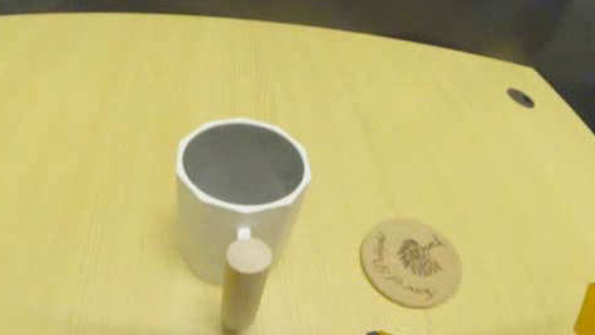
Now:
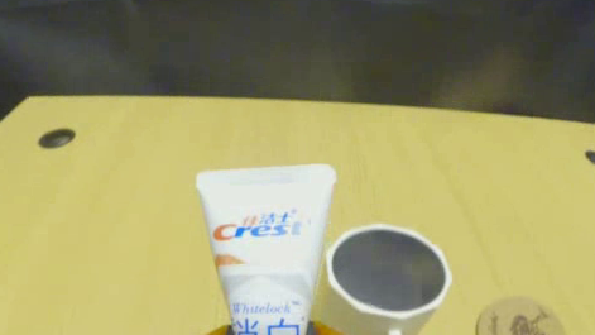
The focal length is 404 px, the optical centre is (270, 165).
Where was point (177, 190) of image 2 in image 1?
[77, 100]
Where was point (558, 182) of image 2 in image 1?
[474, 115]
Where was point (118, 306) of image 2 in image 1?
[2, 208]
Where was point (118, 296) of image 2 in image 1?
[3, 198]
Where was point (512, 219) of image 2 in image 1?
[414, 142]
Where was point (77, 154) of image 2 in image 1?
out of view
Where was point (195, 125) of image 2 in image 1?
[103, 42]
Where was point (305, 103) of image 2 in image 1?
[217, 23]
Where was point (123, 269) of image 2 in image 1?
[11, 173]
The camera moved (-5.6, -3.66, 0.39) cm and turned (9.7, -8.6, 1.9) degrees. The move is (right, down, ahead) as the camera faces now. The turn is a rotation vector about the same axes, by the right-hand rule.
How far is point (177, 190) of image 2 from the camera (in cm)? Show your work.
Match in image 1: (77, 100)
Lens distortion: too large to triangulate
Estimated depth ≈ 46.2 cm
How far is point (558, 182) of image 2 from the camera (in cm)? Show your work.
Match in image 1: (474, 115)
Lens distortion: too large to triangulate
Estimated depth ≈ 50.3 cm
